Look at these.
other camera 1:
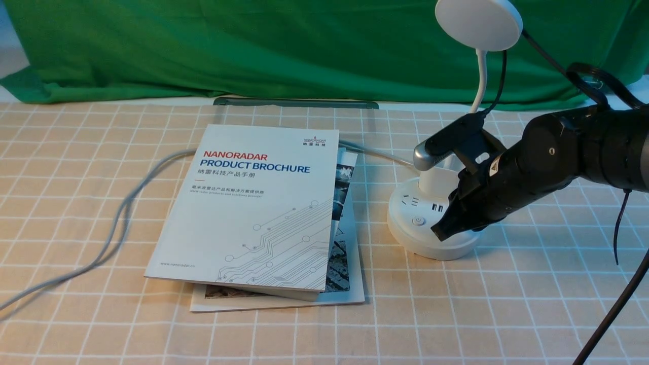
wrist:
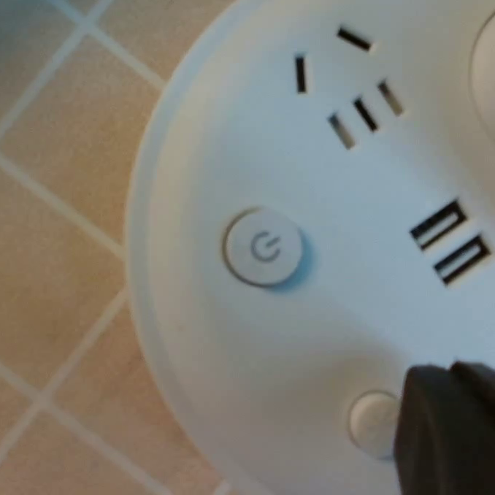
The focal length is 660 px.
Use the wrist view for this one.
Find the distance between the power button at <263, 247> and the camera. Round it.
13 centimetres
